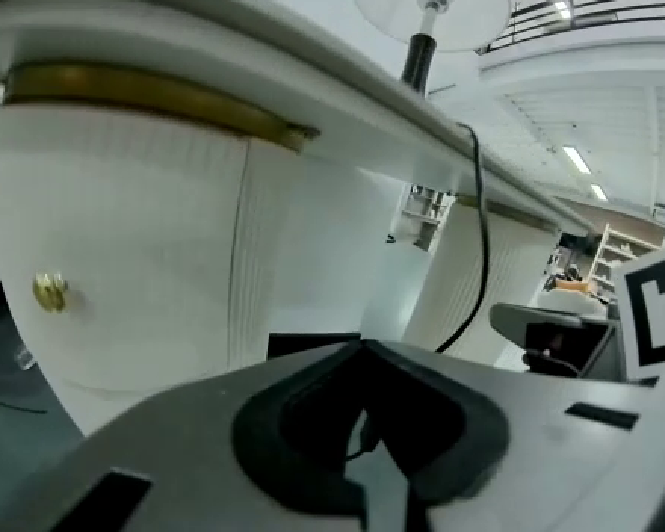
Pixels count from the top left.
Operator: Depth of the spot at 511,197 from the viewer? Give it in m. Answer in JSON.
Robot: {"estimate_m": 0.25}
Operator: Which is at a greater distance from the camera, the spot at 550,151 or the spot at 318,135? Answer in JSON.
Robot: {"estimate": "spot at 550,151"}
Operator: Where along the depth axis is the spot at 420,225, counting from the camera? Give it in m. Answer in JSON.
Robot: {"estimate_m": 3.90}
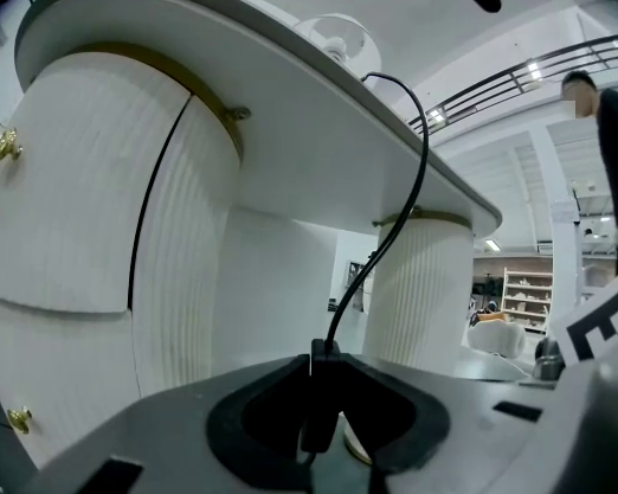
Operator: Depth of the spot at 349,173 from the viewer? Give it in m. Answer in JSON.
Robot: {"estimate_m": 0.32}
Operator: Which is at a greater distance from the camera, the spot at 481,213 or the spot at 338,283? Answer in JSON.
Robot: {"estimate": "spot at 338,283"}
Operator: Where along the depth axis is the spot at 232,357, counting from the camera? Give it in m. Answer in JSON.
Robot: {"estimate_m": 0.55}
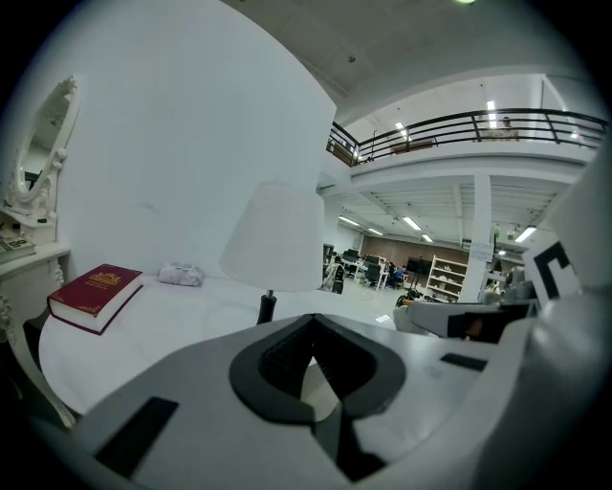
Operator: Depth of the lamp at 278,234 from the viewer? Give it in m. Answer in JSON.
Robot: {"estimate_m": 0.22}
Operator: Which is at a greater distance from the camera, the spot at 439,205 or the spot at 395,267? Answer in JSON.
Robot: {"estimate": "spot at 395,267"}
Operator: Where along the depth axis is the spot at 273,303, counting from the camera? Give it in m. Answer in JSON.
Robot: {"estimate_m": 0.29}
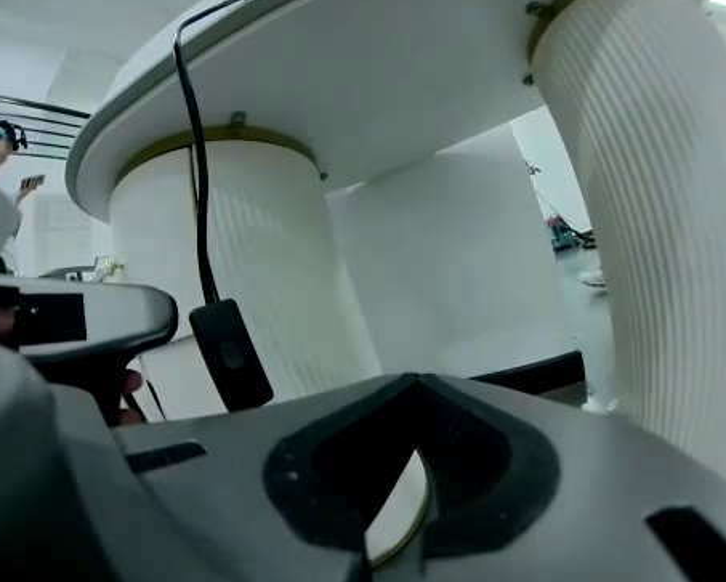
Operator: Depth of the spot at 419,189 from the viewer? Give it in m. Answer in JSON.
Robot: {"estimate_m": 0.59}
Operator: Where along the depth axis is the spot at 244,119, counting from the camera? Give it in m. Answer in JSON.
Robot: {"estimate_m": 0.27}
